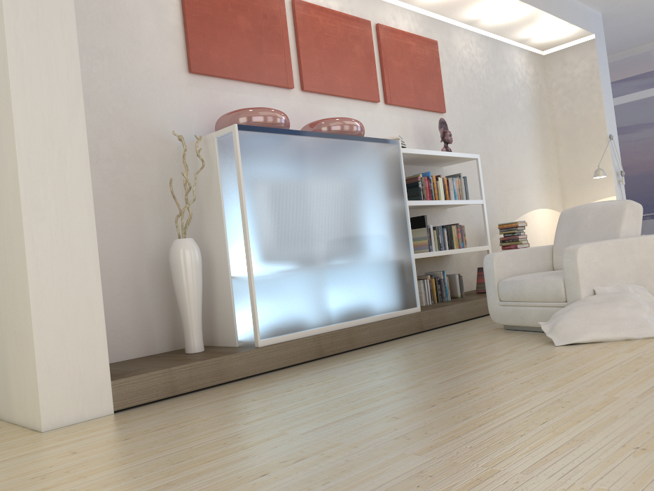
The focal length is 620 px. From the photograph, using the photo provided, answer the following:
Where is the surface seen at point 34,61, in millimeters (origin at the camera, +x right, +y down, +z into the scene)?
(-1421, -895, 2988)

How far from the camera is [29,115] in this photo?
295cm

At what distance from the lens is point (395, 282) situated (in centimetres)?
481

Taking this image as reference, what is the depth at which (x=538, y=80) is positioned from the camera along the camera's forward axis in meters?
8.48

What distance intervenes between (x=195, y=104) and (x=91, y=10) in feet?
2.96

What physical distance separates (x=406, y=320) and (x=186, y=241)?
6.11ft

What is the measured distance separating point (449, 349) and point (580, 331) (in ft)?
2.56

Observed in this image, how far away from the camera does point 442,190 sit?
5901 millimetres

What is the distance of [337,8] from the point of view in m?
5.69

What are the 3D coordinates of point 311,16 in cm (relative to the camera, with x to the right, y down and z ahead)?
(-13, -199, 539)

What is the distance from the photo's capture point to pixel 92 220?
3.12 meters

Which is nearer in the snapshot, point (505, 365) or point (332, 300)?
point (505, 365)

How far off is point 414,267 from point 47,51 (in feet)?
10.1

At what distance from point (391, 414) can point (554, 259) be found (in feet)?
9.21

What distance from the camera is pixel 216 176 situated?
4021 millimetres

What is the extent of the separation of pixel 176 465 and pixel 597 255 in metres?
2.99

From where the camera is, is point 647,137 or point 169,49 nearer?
point 169,49

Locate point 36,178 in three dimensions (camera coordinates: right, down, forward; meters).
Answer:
(-1.39, -0.32, 2.94)

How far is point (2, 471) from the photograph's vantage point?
2277 mm

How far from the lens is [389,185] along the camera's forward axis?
488 cm

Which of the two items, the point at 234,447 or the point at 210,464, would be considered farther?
the point at 234,447

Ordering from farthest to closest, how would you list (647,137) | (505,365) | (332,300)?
(647,137) > (332,300) > (505,365)

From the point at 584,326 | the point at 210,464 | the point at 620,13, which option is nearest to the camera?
the point at 210,464
